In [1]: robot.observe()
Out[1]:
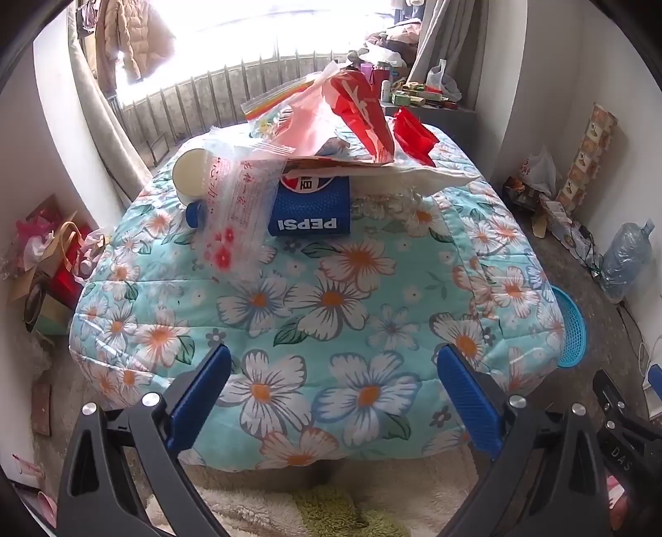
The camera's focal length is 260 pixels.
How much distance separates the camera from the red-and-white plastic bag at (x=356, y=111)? 17.0 cm
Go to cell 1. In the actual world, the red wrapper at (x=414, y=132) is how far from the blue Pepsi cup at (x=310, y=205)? 16.4 cm
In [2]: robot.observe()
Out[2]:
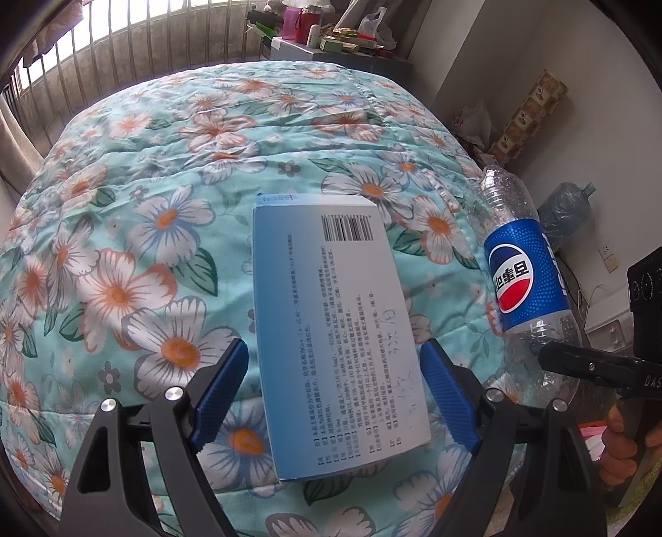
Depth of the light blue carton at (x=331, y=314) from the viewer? 10.8 cm
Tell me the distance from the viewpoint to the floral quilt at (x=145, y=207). 14.1 cm
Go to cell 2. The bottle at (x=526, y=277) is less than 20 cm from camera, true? Yes
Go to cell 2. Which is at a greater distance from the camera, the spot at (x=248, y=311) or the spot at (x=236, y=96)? The spot at (x=236, y=96)
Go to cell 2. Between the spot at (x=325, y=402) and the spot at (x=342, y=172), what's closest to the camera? The spot at (x=325, y=402)
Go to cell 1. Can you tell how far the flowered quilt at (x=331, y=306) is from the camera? 20.5 cm
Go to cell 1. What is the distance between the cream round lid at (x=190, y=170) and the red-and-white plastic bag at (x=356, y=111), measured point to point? 16.8 cm
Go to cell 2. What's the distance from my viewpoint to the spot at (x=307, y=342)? 10.1 cm
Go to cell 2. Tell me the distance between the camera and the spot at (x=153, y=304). 11.6 cm
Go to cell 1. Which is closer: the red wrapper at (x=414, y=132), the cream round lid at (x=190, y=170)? The cream round lid
